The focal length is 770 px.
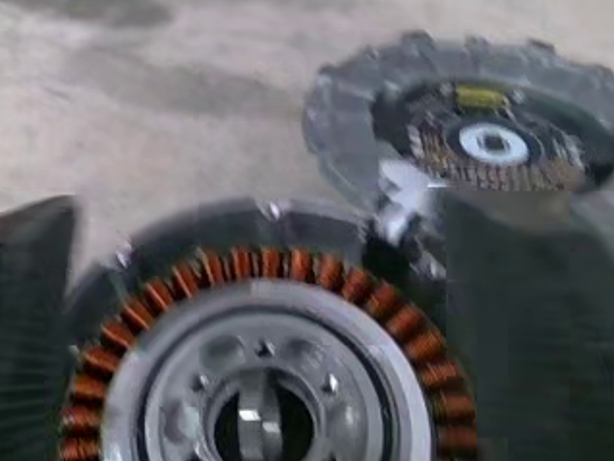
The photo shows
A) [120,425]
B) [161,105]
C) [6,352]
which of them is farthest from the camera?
[161,105]

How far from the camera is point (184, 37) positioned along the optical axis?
241mm

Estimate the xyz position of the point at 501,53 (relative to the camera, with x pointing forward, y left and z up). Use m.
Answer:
(0.222, -0.055, 0.051)

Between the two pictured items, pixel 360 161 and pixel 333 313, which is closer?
pixel 333 313

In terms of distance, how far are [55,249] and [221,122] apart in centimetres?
13.6

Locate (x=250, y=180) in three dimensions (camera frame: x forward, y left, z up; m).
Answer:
(0.209, 0.016, 0.014)

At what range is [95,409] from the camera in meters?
0.144

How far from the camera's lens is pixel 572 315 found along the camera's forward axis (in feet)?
0.243

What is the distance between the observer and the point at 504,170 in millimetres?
191

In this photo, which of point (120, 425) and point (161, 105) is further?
point (161, 105)

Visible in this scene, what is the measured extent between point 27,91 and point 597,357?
0.662 feet

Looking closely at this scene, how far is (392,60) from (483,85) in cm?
2.5

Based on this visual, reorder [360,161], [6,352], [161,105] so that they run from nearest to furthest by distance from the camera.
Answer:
[6,352] → [360,161] → [161,105]

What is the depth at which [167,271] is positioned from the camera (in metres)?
0.159

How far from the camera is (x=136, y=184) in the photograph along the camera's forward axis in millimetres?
209

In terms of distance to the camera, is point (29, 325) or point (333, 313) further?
point (333, 313)

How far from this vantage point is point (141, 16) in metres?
0.247

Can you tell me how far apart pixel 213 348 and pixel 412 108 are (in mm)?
88

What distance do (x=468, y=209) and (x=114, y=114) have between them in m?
0.147

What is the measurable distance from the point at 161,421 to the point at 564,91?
0.138 m

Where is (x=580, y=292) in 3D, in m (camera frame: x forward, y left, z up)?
(0.076, -0.025, -0.006)

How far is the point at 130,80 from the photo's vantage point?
23.1 cm

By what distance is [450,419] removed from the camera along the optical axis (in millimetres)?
143
